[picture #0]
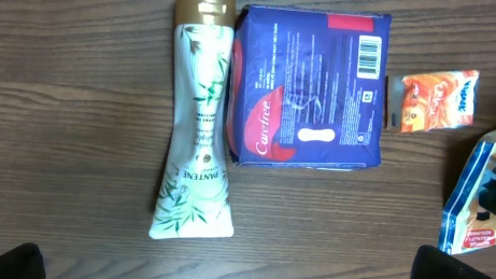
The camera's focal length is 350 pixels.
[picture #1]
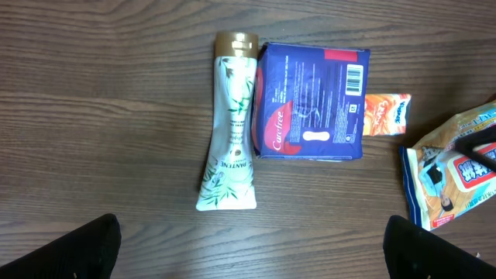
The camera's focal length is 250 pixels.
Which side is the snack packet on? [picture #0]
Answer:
right
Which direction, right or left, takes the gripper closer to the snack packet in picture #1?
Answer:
right
